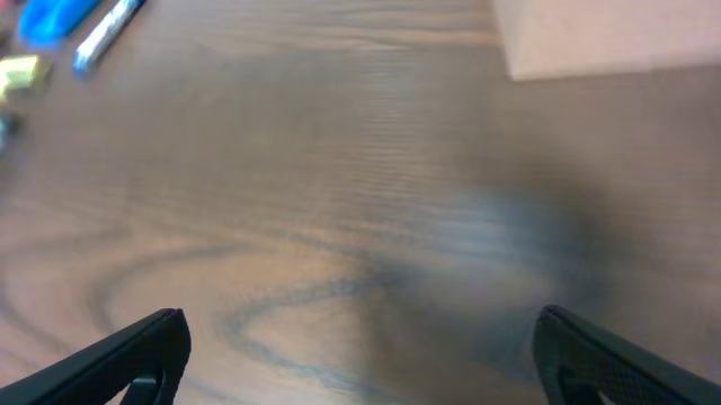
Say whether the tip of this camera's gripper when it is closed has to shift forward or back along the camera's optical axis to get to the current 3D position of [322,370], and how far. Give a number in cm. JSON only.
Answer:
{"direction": "forward", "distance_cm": 8.5}

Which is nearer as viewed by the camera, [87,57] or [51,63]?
[87,57]

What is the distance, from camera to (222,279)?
0.215 m

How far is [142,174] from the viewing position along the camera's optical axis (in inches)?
10.69

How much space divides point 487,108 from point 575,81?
0.061m

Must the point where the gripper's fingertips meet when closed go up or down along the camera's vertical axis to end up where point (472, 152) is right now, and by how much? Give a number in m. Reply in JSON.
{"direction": "up", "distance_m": 0.065}

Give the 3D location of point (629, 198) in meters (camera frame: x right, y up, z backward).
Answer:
(0.146, 0.001, -0.194)

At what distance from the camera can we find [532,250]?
7.50 inches

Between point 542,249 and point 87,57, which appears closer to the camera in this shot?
point 542,249

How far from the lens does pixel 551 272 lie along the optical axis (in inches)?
7.20

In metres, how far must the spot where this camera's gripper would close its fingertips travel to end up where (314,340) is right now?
0.103

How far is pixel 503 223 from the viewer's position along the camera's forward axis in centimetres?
20.1

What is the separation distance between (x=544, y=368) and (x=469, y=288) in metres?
0.099

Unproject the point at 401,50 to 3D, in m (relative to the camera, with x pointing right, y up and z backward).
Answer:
(0.035, 0.119, -0.287)

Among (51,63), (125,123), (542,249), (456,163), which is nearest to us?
(542,249)

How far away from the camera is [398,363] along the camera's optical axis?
175 millimetres

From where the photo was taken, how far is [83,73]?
0.357 m

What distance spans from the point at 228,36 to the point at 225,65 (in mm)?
42

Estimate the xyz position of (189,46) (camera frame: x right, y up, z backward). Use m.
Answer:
(-0.159, 0.147, -0.345)

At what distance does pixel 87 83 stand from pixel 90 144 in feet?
0.290

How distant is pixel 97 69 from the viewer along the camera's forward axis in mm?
356

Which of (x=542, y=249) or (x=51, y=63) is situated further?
(x=51, y=63)

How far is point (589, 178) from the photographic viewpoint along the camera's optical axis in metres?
0.204

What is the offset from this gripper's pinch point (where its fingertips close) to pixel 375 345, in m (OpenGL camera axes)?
(0.009, -0.037, -0.086)

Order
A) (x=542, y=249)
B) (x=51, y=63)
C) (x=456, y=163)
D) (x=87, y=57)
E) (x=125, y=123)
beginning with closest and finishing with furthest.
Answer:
1. (x=542, y=249)
2. (x=456, y=163)
3. (x=125, y=123)
4. (x=87, y=57)
5. (x=51, y=63)

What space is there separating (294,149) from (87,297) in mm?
161

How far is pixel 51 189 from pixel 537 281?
347 millimetres
